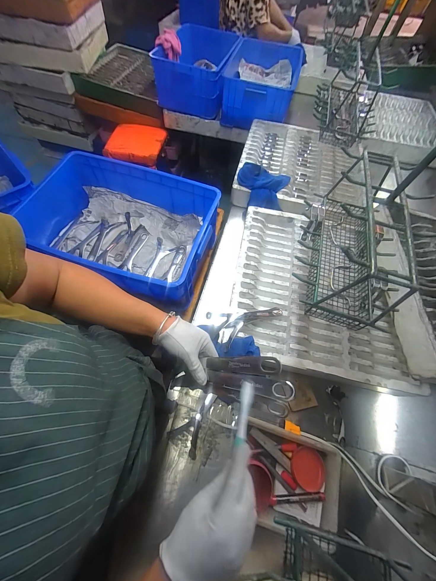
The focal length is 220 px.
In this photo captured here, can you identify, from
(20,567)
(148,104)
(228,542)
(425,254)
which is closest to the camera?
(20,567)

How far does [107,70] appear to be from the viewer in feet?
4.16

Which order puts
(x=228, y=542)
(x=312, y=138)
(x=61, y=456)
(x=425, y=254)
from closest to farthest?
(x=61, y=456)
(x=228, y=542)
(x=425, y=254)
(x=312, y=138)

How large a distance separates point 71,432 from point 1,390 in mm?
72

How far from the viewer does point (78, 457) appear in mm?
207

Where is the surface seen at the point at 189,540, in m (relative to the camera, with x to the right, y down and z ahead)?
(-0.032, 0.277, 0.250)

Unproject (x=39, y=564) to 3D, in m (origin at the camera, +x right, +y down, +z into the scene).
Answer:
(-0.128, 0.196, 0.160)

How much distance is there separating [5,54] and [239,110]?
1.22 meters

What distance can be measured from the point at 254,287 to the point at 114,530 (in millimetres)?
648

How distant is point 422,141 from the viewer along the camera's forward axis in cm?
109.9

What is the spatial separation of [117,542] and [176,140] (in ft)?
6.09

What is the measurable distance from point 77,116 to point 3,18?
422 millimetres

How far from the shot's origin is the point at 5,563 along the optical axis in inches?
5.68

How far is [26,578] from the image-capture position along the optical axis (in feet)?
0.50

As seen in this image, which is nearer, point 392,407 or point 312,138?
point 392,407

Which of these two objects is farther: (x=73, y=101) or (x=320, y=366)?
(x=73, y=101)

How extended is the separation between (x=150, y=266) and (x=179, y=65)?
1026 millimetres

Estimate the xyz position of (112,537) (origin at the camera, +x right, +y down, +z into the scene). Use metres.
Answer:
(-0.218, 0.508, 0.460)

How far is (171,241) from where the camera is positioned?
2.453 ft

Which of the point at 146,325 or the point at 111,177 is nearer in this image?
the point at 146,325

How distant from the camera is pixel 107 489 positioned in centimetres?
23.9

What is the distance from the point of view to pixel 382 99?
124.0 cm

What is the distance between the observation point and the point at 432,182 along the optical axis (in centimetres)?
118.5
